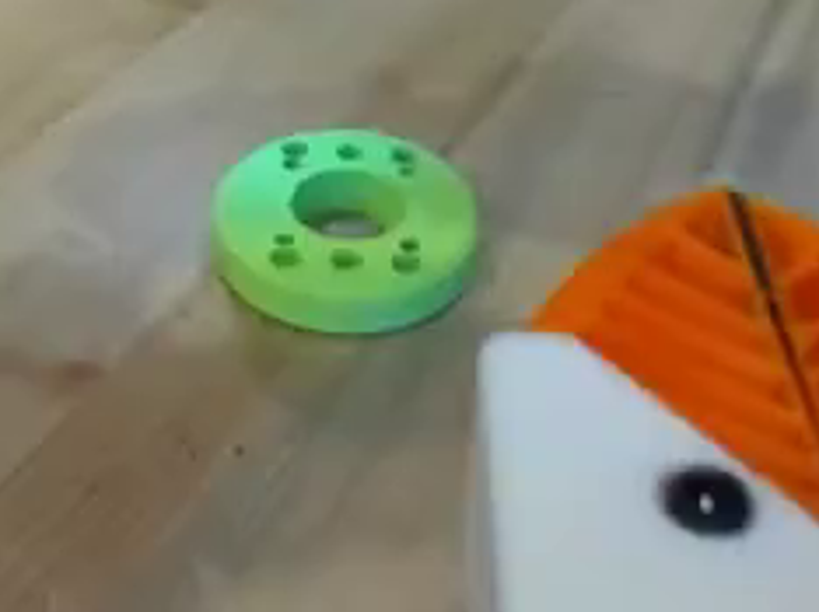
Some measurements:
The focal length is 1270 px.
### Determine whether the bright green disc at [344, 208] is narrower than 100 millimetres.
Yes.

